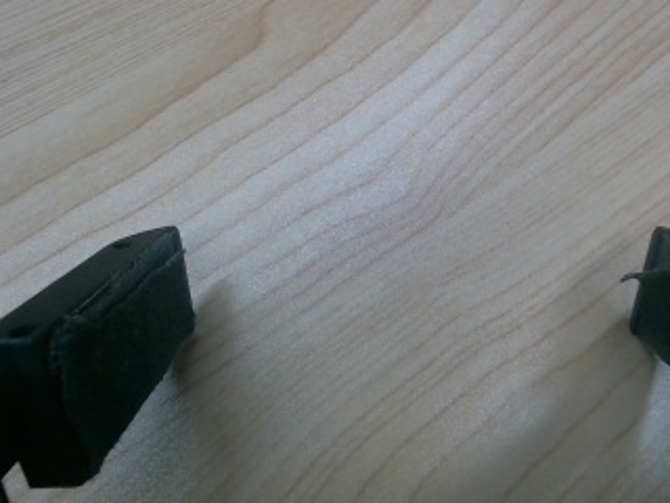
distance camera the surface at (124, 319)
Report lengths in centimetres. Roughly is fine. 7 cm
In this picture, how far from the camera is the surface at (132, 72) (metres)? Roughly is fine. 0.13 m
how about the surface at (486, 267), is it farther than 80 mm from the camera Yes
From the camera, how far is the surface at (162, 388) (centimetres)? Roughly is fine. 10 cm
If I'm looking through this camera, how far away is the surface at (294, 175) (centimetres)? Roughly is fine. 11 cm
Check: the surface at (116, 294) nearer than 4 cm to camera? No
